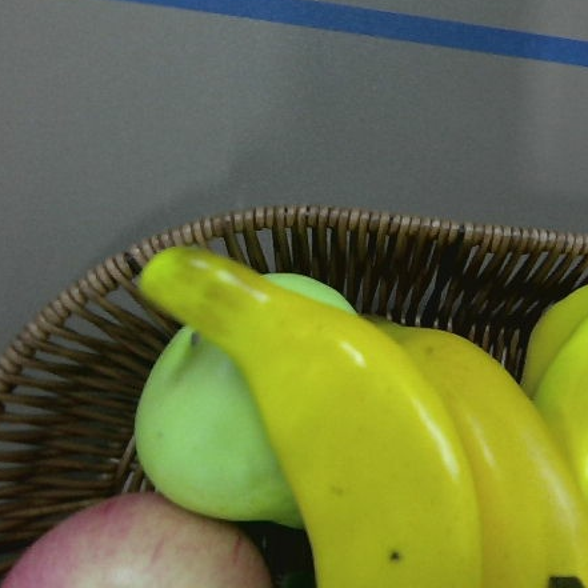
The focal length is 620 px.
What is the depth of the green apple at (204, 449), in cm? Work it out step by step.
Real span ≈ 5.1 cm
Edge pixels: (164, 350), (233, 519)
Span in the image = sqrt((233 - 164)^2 + (519 - 350)^2) = 183 px
Distance from the camera = focal length * real span / span in the image = 620 * 5.1 / 183 = 17.3 cm
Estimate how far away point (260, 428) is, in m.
0.160
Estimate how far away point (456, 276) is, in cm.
21.3
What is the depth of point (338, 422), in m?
0.130
